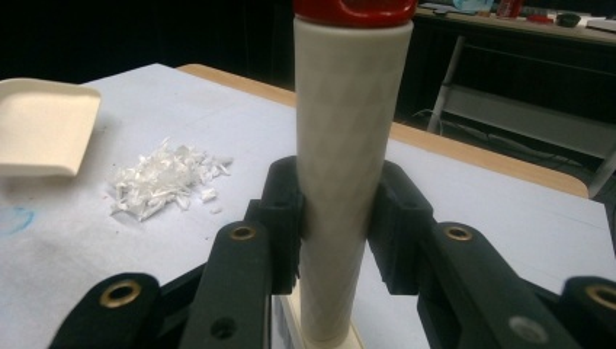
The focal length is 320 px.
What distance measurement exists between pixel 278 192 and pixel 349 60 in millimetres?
37

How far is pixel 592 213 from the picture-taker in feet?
1.149

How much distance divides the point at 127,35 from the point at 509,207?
1.384 metres

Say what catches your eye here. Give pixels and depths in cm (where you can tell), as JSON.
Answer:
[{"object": "red cap", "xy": [355, 10]}, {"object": "scraps", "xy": [163, 178], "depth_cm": 35.4}]

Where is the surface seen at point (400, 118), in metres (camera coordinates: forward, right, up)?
(1.838, 0.540, 0.324)

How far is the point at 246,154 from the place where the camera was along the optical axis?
415mm

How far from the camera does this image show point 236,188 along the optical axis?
0.359m

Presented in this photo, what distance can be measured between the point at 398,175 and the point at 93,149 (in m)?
0.433

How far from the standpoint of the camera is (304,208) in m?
0.089

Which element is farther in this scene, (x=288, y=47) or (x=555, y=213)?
(x=288, y=47)

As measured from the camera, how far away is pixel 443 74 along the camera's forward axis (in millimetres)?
1556

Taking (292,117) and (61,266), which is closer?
(61,266)

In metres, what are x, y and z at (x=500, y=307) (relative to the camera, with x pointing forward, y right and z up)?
(0.051, 0.031, -0.022)

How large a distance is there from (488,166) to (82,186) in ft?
1.712

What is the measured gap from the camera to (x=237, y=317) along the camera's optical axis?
4.9 centimetres

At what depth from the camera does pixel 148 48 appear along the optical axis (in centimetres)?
131.8

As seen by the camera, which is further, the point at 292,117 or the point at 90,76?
the point at 90,76

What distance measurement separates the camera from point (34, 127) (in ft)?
1.261
